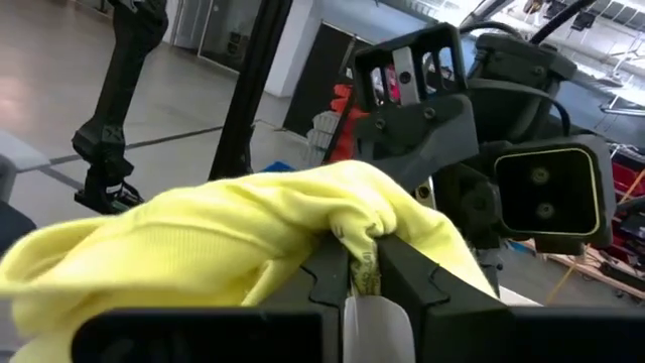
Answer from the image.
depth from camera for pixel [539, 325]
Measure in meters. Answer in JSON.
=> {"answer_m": 0.034}
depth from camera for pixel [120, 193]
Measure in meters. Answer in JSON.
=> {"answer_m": 0.642}
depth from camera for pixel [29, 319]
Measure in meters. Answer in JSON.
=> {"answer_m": 0.082}
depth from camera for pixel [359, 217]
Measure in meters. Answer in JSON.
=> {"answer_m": 0.091}
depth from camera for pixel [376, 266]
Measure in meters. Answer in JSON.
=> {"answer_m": 0.086}
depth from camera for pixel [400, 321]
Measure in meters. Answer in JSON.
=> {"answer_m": 0.070}
